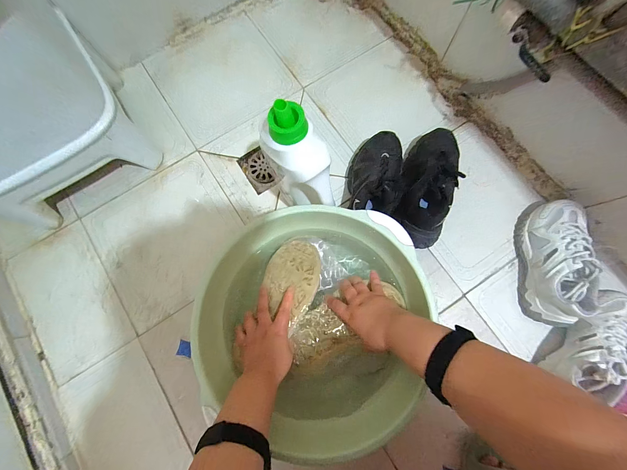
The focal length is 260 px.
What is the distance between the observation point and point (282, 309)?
45.6 centimetres

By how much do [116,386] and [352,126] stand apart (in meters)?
0.748

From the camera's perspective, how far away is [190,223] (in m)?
0.594

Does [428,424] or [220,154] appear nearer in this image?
[428,424]

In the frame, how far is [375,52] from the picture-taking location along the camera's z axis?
67.8 cm

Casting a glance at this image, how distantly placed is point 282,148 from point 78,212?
537 millimetres

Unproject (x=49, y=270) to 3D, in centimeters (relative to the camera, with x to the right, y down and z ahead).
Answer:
(-57.3, 7.8, 57.5)

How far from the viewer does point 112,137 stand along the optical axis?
49.2cm

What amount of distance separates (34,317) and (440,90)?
40.89 inches

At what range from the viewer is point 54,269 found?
0.577 meters

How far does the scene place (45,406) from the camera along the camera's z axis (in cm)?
49.1

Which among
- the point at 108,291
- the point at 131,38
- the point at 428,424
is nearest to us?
the point at 428,424

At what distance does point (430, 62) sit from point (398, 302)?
0.599 meters

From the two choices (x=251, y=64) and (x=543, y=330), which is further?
(x=251, y=64)

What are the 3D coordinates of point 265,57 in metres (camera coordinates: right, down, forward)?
(-0.124, -0.453, 0.677)

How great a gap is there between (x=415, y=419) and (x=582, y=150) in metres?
0.594

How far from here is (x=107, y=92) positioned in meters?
0.475

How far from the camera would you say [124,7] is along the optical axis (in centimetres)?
60.5

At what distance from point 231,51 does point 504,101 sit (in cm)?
66.0

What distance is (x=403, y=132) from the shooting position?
2.078 feet

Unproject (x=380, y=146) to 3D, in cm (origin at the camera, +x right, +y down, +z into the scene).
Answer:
(13.7, -17.9, 53.7)

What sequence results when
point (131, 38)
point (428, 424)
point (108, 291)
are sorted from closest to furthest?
1. point (428, 424)
2. point (108, 291)
3. point (131, 38)

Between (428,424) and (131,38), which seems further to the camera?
(131,38)
